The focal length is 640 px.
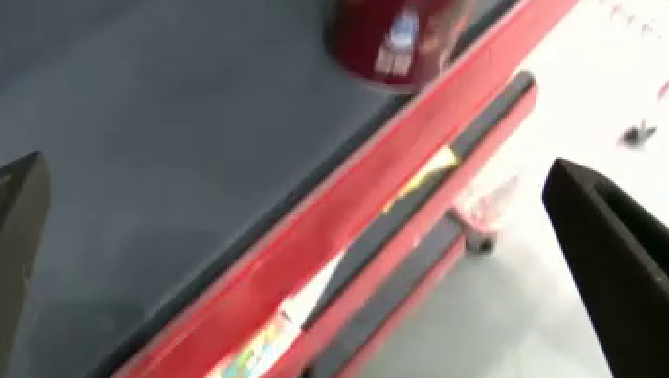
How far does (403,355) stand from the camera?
4.178ft

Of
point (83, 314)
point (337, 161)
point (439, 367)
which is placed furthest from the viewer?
point (439, 367)

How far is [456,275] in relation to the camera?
1.386 metres

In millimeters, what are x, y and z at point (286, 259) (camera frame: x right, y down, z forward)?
(-23, 32, 293)

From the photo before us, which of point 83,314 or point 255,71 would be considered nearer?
point 83,314

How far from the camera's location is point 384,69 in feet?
1.071

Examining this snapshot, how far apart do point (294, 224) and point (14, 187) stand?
0.626 feet

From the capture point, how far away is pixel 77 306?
0.820 ft

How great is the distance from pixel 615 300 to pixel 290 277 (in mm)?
202

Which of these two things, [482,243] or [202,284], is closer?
[202,284]

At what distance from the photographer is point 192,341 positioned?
0.851ft

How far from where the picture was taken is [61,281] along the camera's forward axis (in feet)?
0.834

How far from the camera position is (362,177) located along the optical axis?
0.316 m

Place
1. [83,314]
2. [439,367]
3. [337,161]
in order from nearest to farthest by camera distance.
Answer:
[83,314] < [337,161] < [439,367]

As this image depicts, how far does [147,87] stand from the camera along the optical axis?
31.5 centimetres

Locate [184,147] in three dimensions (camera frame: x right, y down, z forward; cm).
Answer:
(-7.2, -2.0, 29.9)

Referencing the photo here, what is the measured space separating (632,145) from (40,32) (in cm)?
155.3

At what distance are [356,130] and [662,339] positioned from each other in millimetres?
228

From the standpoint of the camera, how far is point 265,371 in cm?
67.0

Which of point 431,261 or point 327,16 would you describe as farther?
point 431,261

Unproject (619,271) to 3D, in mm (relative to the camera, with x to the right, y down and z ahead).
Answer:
(47, 14, 113)

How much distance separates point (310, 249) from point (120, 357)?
10.3 centimetres

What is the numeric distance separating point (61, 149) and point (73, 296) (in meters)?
0.075
